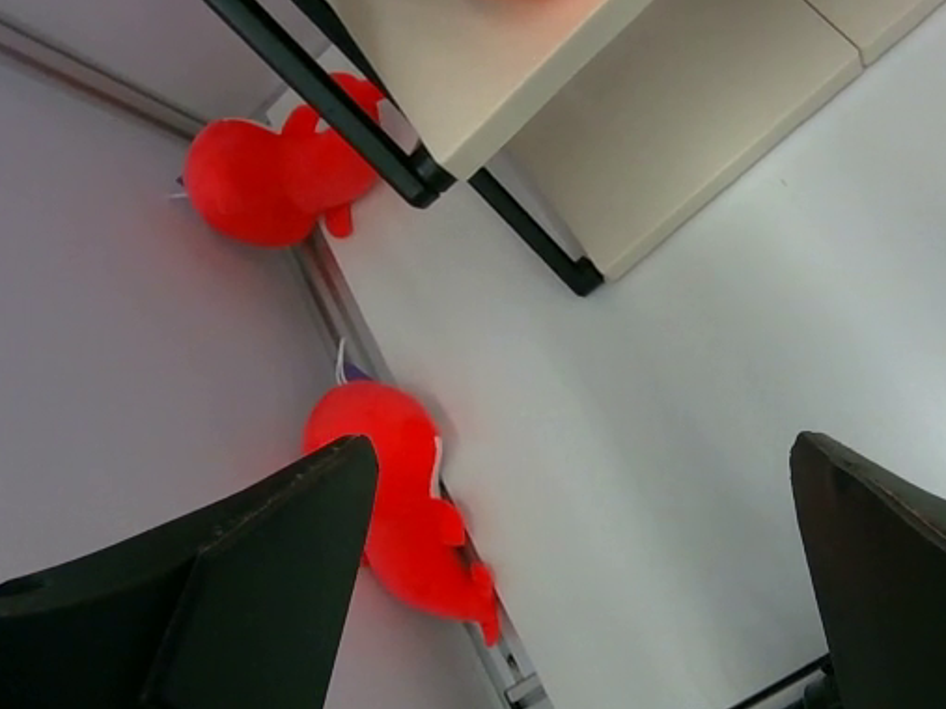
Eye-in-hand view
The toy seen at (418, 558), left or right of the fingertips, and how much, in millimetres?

Roughly 122 mm to the left.

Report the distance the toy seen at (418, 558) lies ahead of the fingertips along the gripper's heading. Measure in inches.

6.3 in forward.

